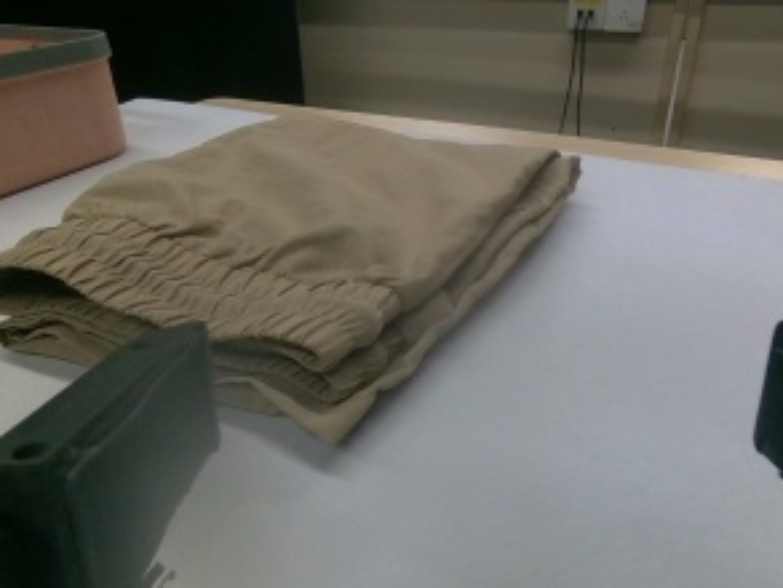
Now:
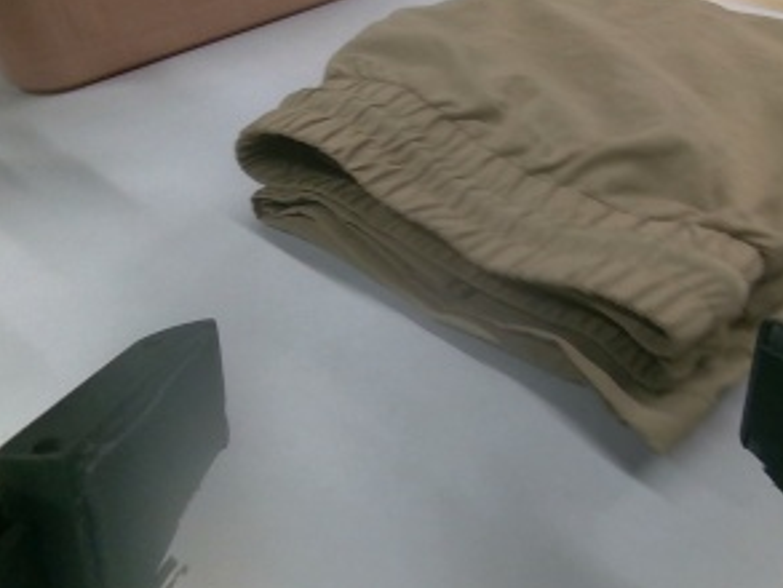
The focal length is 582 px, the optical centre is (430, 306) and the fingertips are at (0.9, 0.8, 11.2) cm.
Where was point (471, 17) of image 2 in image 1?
[202, 162]
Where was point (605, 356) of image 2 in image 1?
[290, 386]
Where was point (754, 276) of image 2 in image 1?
[389, 306]
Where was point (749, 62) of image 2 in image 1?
[420, 171]
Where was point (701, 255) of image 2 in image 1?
[348, 299]
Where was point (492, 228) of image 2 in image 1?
[201, 310]
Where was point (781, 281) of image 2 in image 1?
[426, 310]
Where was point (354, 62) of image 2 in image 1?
[87, 205]
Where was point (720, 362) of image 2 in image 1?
[381, 374]
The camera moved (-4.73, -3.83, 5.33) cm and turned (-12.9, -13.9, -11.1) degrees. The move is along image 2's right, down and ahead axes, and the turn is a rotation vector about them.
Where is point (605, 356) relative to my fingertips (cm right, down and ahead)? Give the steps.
Same point in image 1: (290, 386)
Lens distortion: small
Corrected for the turn = (290, 386) rotated by (12.9, 13.9, 11.1) degrees = (434, 240)
Shift in x = 434 - 605 = -171 px
Pixels from centre = 434 - 430 = 4 px
Depth = (focal length * move right - pixels from centre * move ahead) / shift = (582 * (-4.73) - 4 * 5.33) / (-171) = (-2752.86 - 21.32) / (-171) = -2774.18 / (-171) = 16.2 cm
Right of the camera = (x - centre x) * depth / focal length = (605 - 430) * 16.2 / 582 = 4.9 cm
Down from the camera = (y - centre y) * depth / focal length = (356 - 306) * 16.2 / 582 = 1.4 cm
Offset = (right, down, depth) - fingertips = (4.9, 1.4, 16.2) - (0.9, 0.8, 11.2) = (4.0, 0.6, 5.0) cm
Would the fingertips close on that exact spot? no
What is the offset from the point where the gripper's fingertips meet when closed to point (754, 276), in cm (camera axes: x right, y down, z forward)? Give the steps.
Same point in image 1: (389, 306)
Lens distortion: small
Corrected for the turn = (389, 306) rotated by (12.9, 13.9, 11.1) degrees = (546, 178)
Shift in x = 546 - 754 = -208 px
Pixels from centre = 546 - 430 = 116 px
Depth = (focal length * move right - pixels from centre * move ahead) / shift = (582 * (-4.73) - 116 * 5.33) / (-208) = (-2752.86 - 618.28) / (-208) = -3371.14 / (-208) = 16.2 cm
Right of the camera = (x - centre x) * depth / focal length = (754 - 430) * 16.2 / 582 = 9.0 cm
Down from the camera = (y - centre y) * depth / focal length = (276 - 306) * 16.2 / 582 = -0.8 cm
Offset = (right, down, depth) - fingertips = (9.0, -0.8, 16.2) - (0.9, 0.8, 11.2) = (8.1, -1.6, 5.0) cm
Would the fingertips close on that exact spot? no
